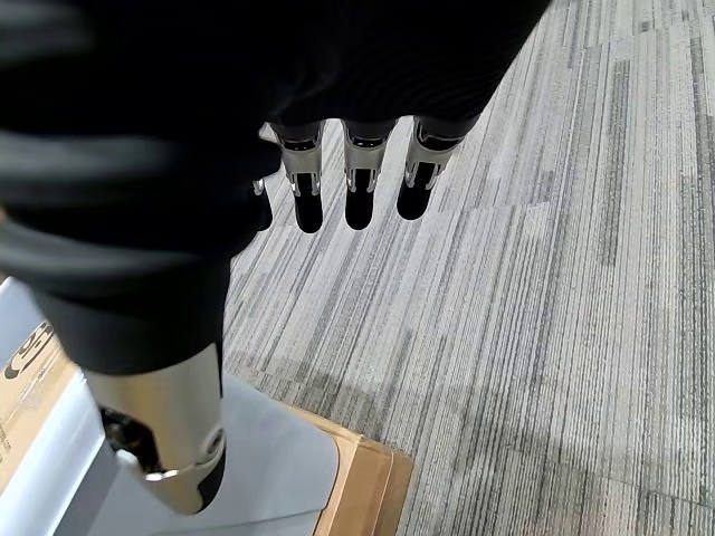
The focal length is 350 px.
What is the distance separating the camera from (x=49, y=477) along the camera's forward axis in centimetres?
14.4

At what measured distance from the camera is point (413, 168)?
0.145 metres

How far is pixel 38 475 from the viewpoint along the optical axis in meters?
0.142

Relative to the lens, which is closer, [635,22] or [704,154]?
[704,154]

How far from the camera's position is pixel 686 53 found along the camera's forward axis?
0.591m

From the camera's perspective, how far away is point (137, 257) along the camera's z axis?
0.165 feet

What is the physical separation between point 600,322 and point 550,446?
0.178m

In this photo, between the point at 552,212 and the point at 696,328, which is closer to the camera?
the point at 696,328

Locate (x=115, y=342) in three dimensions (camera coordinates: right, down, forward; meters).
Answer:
(-0.036, 0.009, 0.056)

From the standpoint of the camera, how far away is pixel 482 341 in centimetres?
53.5

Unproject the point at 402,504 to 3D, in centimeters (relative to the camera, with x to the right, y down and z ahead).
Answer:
(8.4, 29.5, 47.5)

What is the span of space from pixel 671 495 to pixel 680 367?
5.60 inches

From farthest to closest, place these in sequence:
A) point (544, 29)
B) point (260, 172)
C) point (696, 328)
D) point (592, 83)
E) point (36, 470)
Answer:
1. point (544, 29)
2. point (592, 83)
3. point (696, 328)
4. point (36, 470)
5. point (260, 172)

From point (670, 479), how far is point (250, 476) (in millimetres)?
439

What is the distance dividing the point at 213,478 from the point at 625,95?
84.6 cm

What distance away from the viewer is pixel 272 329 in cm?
81.4

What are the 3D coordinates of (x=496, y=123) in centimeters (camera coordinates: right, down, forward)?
(33.0, -34.4, 74.6)

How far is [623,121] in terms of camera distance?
59.6 centimetres

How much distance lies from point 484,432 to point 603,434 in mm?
134

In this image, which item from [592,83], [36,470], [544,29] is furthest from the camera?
[544,29]

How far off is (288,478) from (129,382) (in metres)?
0.291

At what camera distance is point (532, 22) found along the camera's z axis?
0.068 m

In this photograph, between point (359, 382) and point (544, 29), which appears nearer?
point (359, 382)
